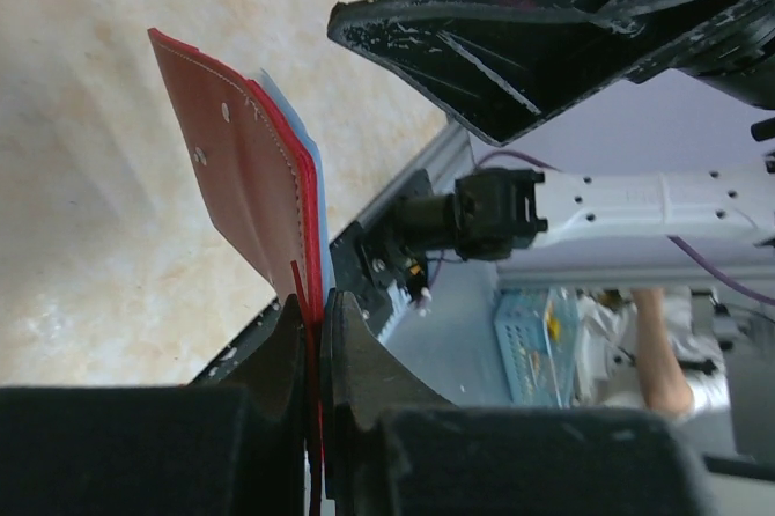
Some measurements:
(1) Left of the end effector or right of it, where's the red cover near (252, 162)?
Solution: left
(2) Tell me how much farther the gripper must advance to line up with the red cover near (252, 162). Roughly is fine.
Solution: 3 cm
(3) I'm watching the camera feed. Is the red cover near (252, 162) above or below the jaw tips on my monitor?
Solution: above
